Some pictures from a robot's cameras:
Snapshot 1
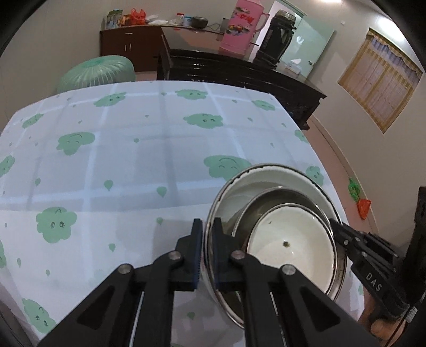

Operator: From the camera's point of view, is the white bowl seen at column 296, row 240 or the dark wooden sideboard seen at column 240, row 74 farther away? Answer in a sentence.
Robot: The dark wooden sideboard is the farther one.
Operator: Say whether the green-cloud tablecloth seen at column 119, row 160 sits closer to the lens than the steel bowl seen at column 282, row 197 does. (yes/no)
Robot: No.
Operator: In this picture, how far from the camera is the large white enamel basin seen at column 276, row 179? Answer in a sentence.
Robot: The large white enamel basin seen at column 276, row 179 sits about 147 millimetres away.
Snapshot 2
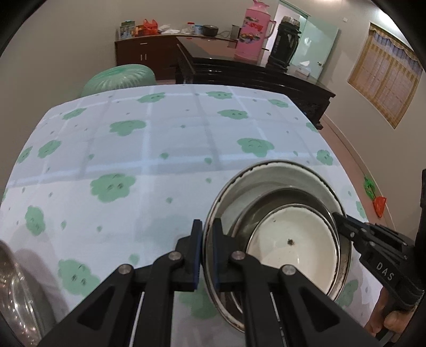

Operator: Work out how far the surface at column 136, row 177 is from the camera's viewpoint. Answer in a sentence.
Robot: It's roughly 204 millimetres from the lens.
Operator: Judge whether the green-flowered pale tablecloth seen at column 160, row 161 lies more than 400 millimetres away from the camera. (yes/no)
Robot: No.
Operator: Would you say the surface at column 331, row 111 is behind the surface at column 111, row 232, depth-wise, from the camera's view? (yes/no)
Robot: Yes.
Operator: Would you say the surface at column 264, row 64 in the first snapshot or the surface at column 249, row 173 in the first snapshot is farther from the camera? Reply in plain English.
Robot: Looks like the surface at column 264, row 64 in the first snapshot.
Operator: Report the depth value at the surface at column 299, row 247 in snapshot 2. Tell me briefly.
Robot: Around 136 millimetres.
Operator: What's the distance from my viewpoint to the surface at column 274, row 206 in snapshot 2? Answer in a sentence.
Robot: Its depth is about 135 millimetres.
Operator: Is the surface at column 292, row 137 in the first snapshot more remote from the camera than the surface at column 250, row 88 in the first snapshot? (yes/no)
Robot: No.
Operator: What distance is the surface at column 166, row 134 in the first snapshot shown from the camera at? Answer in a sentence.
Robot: The surface at column 166, row 134 in the first snapshot shown sits about 223 millimetres away.
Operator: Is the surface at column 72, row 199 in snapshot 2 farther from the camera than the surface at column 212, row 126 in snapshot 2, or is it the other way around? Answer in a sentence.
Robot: I'd go with the surface at column 212, row 126 in snapshot 2.
